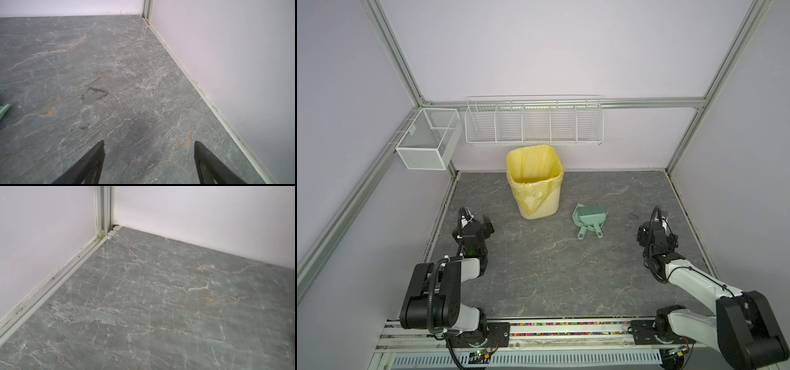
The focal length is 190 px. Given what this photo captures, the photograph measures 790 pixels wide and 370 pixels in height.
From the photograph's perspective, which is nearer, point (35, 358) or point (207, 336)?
point (35, 358)

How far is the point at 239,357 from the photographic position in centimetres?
23.9

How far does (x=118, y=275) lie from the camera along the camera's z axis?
32.5 centimetres

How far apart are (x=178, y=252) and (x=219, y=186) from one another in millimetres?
132

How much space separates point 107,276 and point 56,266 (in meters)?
0.113

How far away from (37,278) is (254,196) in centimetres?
41.4

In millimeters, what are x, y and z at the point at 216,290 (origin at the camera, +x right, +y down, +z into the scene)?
(108, 22, 328)

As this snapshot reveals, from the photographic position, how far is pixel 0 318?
236mm

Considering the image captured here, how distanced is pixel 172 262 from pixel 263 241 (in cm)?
18.9

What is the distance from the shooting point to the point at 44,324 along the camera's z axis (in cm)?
22.7

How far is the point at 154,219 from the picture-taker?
46.3 centimetres

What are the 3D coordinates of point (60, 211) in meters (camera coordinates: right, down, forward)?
(-0.162, -0.115, 0.339)

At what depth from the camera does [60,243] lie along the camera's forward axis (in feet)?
1.147

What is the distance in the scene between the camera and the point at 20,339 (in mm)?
205

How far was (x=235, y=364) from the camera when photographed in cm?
23.1

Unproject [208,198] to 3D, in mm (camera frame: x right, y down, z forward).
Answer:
(114, -143, 417)

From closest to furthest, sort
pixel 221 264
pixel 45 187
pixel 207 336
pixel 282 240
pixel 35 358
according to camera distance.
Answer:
1. pixel 35 358
2. pixel 207 336
3. pixel 45 187
4. pixel 221 264
5. pixel 282 240

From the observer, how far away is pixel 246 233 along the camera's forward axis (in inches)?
16.83

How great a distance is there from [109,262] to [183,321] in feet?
0.548

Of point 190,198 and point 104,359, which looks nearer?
point 104,359

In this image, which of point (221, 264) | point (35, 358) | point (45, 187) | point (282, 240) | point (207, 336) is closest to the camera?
point (35, 358)

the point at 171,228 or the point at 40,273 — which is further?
the point at 171,228

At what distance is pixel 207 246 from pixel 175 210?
10.3cm
